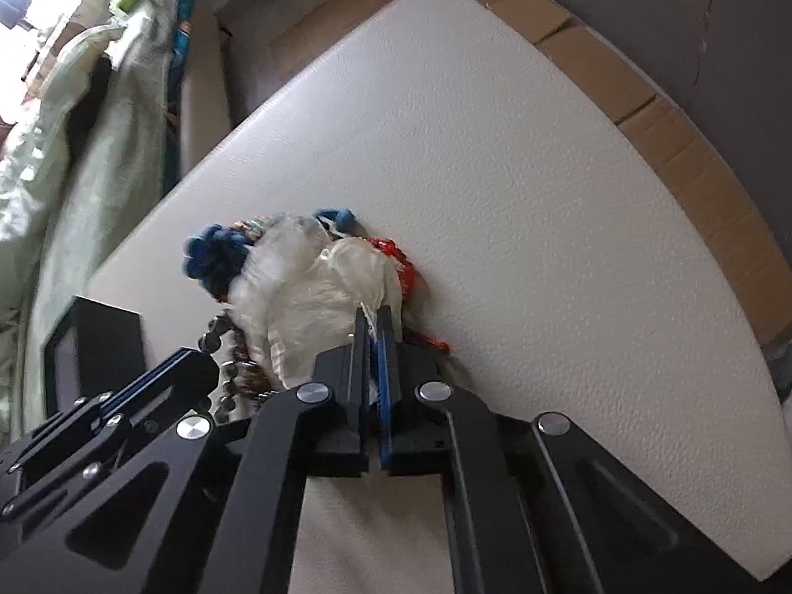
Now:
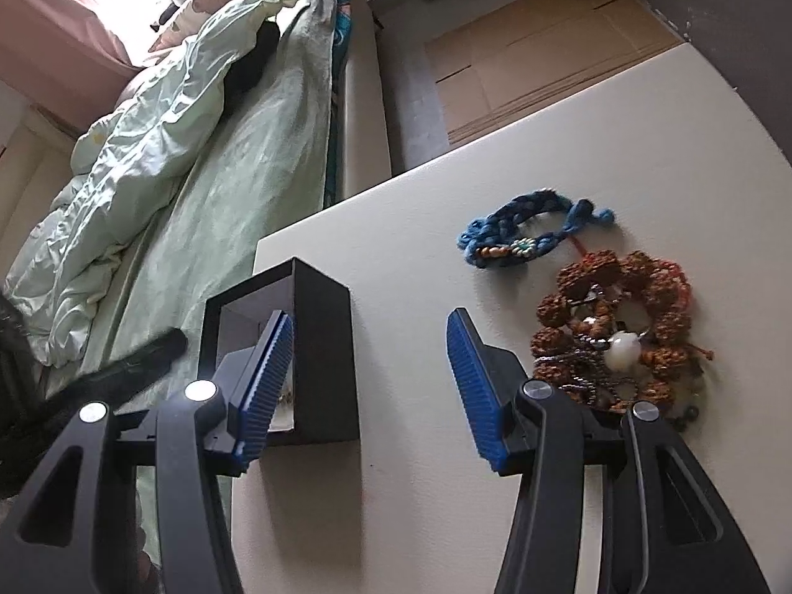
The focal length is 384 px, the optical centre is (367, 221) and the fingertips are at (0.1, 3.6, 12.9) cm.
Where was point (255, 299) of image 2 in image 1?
[69, 338]
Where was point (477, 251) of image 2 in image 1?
[194, 270]
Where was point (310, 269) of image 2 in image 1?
[95, 304]
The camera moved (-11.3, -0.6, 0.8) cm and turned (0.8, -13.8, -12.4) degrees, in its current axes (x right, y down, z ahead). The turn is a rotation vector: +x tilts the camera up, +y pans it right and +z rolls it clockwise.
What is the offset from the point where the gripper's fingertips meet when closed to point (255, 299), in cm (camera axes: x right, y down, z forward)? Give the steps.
Match in image 1: (69, 338)
Lens distortion: too large to triangulate
Depth: about 29.3 cm
Right of the camera: about -9.0 cm
Down from the camera: about 6.2 cm
Offset = (right, down, depth) - fingertips = (-9.0, 6.2, 29.3) - (0.1, 3.6, 12.9) = (-9.1, 2.6, 16.4) cm
If I closed now, would that point be between the fingertips? no
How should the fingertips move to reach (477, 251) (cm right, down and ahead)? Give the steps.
Match in image 1: (194, 270)
Lens distortion: too large to triangulate
Depth: about 21.0 cm
Right of the camera: about 6.2 cm
Down from the camera: about 1.7 cm
Offset = (right, down, depth) - fingertips = (6.2, 1.7, 21.0) - (0.1, 3.6, 12.9) = (6.1, -1.9, 8.1) cm
If I closed now, would that point be between the fingertips? no
